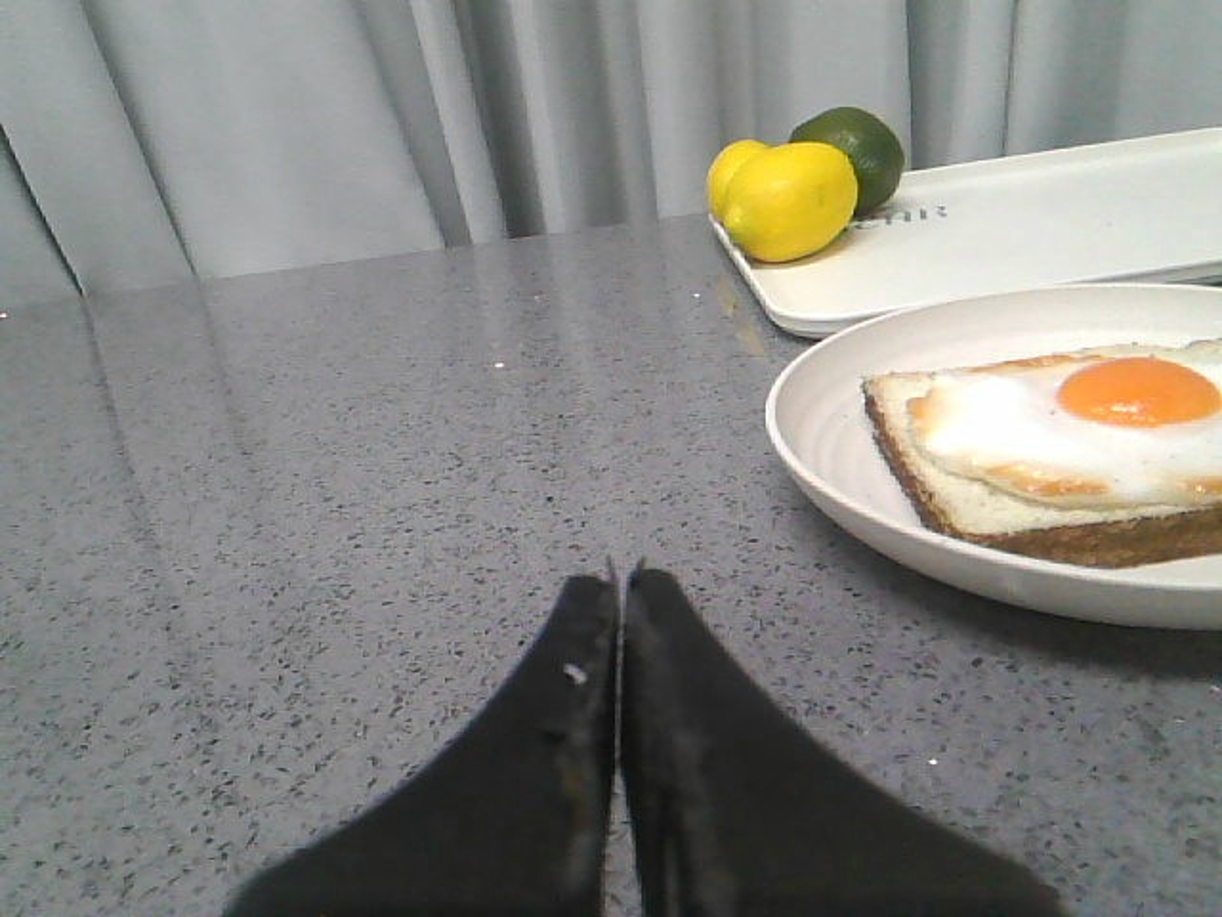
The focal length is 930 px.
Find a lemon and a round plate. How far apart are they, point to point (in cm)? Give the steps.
Lemon: at (791, 199), depth ≈ 50.3 cm
Round plate: at (816, 419), depth ≈ 31.8 cm
Gap in the image plane ≈ 12.0 cm
Depth gap = 50.3 - 31.8 = 18.5 cm
Straight-line distance = √(gap in the image plane² + depth gap²) = √(12.0² + 18.5²) = 22.1 cm
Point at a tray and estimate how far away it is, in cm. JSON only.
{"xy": [1121, 209], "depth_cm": 53.3}
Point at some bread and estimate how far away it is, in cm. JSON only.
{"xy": [961, 507], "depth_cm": 24.7}
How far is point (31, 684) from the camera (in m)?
0.268
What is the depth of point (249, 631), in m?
0.276
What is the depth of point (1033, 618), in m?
0.230
